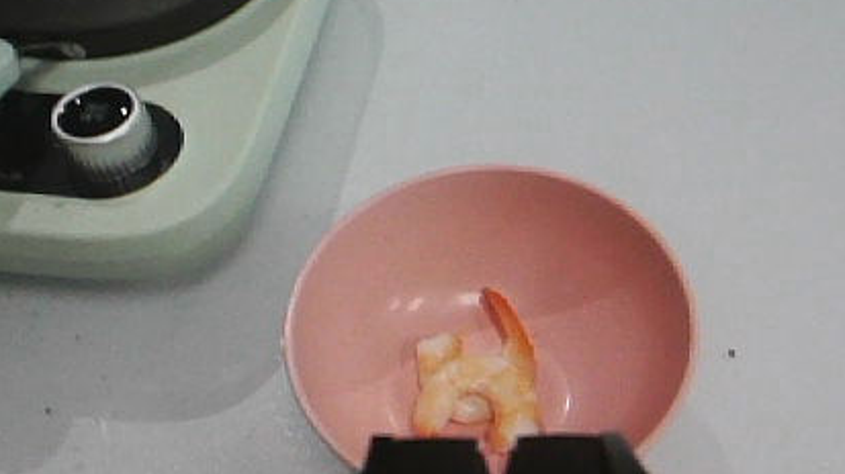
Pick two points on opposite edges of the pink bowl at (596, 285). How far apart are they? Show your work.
Physical size ≈ 13.5 cm
Edges: (285, 324), (689, 298)
Size in the image = √((689 - 285)² + (324 - 298)²) = 405 px
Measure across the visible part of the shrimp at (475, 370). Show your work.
Physical size ≈ 4.3 cm
Edges: (418, 370), (535, 370)
Size in the image = 535 - 418 = 117 px
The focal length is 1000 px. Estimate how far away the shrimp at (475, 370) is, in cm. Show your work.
Distance = focal length × physical size / size in the image = 1000 × 4.3 / 117 = 36.8 cm
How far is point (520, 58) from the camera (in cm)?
49.5
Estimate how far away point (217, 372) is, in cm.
38.8
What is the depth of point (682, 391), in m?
0.313
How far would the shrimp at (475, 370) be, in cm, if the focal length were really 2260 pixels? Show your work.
Distance = focal length × physical size / size in the image = 2260 × 4.3 / 117 = 83.1 cm
